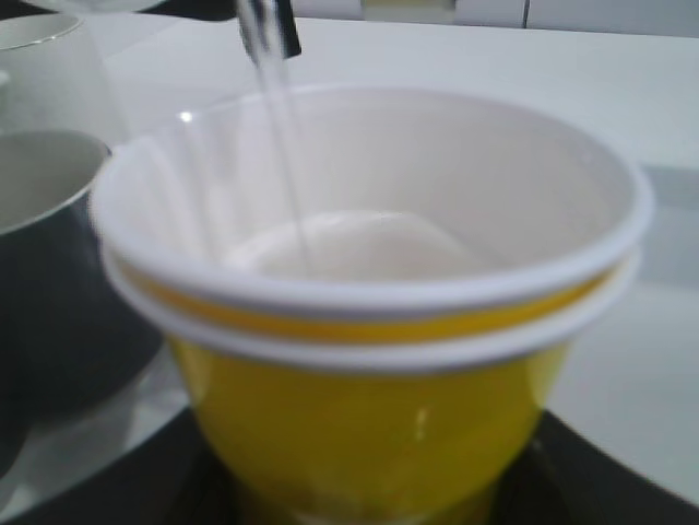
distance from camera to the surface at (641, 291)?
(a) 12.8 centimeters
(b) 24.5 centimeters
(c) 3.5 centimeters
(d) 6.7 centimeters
b
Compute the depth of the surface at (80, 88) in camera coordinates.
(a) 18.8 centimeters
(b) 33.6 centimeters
b
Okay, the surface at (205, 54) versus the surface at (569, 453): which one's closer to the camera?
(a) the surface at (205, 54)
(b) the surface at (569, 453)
b
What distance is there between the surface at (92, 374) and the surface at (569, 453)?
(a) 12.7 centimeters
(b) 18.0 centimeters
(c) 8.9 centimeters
b
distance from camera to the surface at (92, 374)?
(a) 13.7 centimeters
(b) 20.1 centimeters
b
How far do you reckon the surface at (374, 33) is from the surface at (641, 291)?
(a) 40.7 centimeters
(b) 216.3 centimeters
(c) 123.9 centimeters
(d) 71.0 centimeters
a
